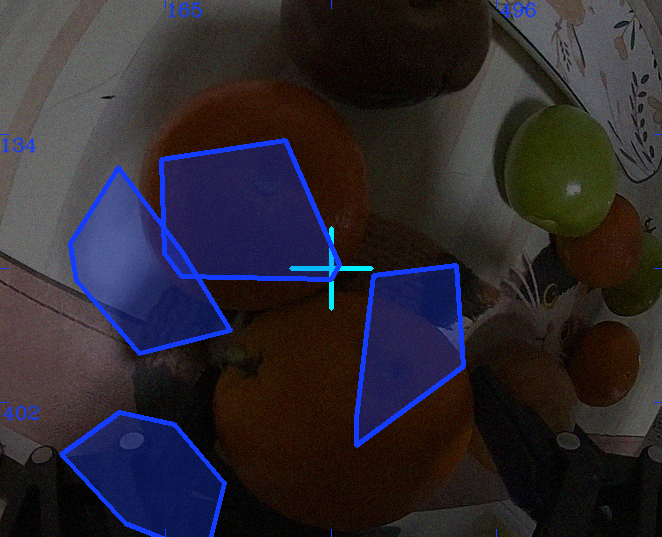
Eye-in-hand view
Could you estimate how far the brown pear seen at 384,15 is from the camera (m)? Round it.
0.06 metres
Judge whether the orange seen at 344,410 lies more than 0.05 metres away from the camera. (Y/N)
Y
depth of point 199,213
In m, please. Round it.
0.07 metres
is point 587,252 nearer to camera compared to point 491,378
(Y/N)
N
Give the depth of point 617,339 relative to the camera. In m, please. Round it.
0.17 metres
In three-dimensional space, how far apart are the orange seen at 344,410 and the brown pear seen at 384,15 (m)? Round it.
0.09 metres
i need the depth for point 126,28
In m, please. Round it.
0.09 metres
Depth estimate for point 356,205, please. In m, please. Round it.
0.08 metres
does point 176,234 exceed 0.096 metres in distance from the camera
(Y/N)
N
